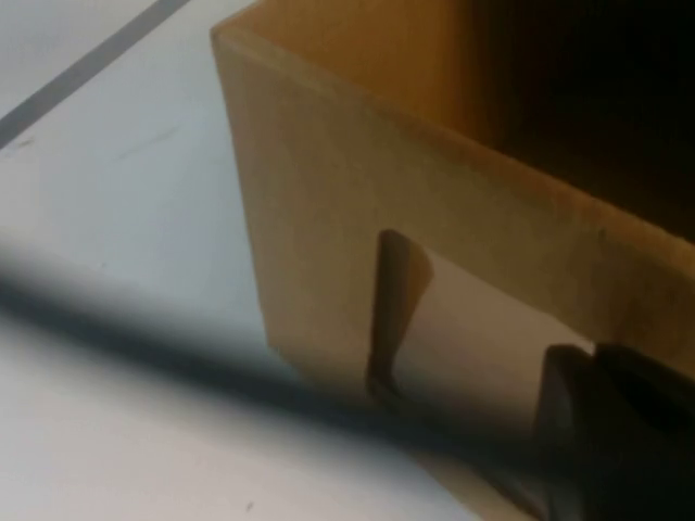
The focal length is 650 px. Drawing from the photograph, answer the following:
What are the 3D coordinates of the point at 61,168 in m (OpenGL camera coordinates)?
(-0.225, 0.081, -0.537)

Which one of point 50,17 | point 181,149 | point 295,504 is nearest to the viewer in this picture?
point 295,504

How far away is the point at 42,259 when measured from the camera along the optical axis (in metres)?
0.476

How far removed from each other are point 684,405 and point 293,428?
0.323 m

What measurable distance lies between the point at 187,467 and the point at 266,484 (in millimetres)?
47

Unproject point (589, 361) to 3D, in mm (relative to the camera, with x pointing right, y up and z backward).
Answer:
(38, -14, -99)

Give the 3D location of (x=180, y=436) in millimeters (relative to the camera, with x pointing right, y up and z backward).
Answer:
(-93, -100, -388)

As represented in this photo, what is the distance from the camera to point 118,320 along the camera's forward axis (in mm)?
441

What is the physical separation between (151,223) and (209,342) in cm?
12.3

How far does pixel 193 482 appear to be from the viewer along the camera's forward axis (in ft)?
1.214

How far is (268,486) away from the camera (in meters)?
0.368

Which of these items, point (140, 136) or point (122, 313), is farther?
point (140, 136)

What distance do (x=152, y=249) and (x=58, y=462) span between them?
0.164m

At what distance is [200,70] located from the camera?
2.032 ft

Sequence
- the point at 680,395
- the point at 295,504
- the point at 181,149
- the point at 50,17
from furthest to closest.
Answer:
the point at 50,17 → the point at 181,149 → the point at 295,504 → the point at 680,395

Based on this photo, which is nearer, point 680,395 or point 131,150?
point 680,395

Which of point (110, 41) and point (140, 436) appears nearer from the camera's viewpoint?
point (140, 436)

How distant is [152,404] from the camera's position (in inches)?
15.79

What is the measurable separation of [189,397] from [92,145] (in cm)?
26.3

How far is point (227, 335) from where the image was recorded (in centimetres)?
43.0

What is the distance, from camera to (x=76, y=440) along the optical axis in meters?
0.387

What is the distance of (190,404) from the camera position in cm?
40.1
